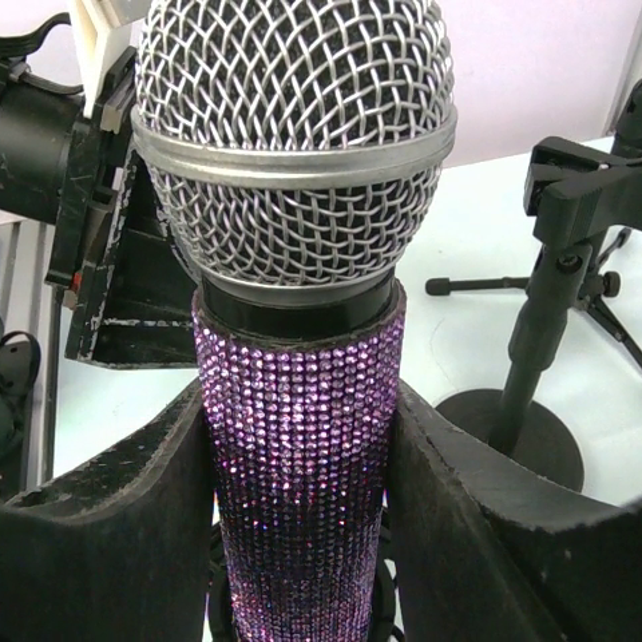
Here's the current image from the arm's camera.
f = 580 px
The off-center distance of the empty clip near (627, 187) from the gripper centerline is thirteen centimetres to the right.
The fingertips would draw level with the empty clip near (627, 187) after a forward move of eleven centimetres.
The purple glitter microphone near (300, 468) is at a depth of eleven centimetres.
